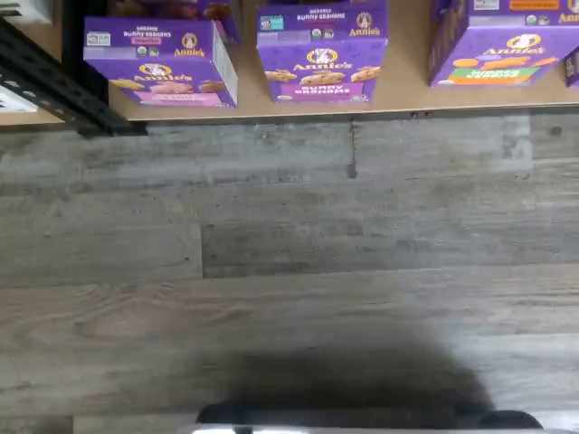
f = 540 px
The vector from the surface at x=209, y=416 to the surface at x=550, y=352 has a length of 49 cm.
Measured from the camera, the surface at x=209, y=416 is 71 cm away.
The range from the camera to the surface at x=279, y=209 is 83 cm.
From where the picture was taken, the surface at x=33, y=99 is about 68 cm away.
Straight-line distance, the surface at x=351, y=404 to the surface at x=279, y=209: 31 cm.
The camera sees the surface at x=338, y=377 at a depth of 80 cm.
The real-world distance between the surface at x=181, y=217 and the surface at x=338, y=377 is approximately 34 cm.
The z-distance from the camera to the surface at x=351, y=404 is 80 cm.
